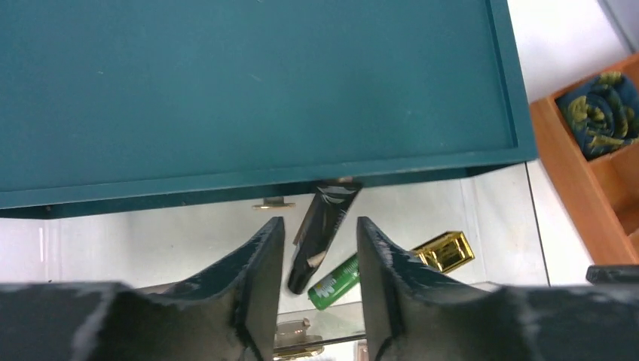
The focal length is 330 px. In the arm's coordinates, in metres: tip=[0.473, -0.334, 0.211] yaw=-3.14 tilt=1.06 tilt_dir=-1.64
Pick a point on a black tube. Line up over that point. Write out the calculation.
Black tube: at (329, 212)
Spot straight below the gripper: (308, 227)
Gap right in the image ≈ 0.014 m
Gap up in the image ≈ 0.010 m
Image right, in the arm's axes = (cos(yaw), sin(yaw)) = (cos(-3.14), sin(-3.14)) = (-1.000, -0.002)
Image up, in the arm's axes = (-sin(yaw), cos(yaw)) = (0.002, -1.000)
Move = gap right × image right + gap up × image up = 0.014 × (-1.000, -0.002) + 0.010 × (0.002, -1.000) = (-0.014, -0.010) m
New position = tip + move = (0.473, -0.334) + (-0.014, -0.010) = (0.459, -0.344) m
Length of the move = √((-0.014)² + (-0.010)²) = 0.017 m
Lined up already (within 0.02 m)? 0.017 < 0.02, so yes
